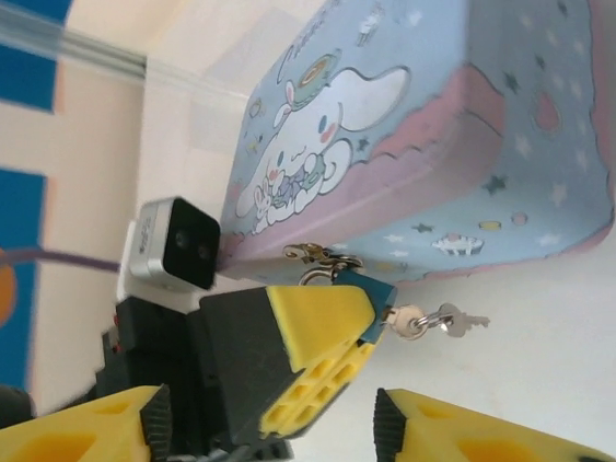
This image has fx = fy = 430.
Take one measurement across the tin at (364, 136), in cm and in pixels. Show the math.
Real span ~ 17.9 cm
Edge pixels: (238, 138), (599, 134)
Span in the image = sqrt((599 - 238)**2 + (138 - 134)**2) = 361 px
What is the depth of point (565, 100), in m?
0.135
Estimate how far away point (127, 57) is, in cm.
78.0
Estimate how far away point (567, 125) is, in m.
0.133
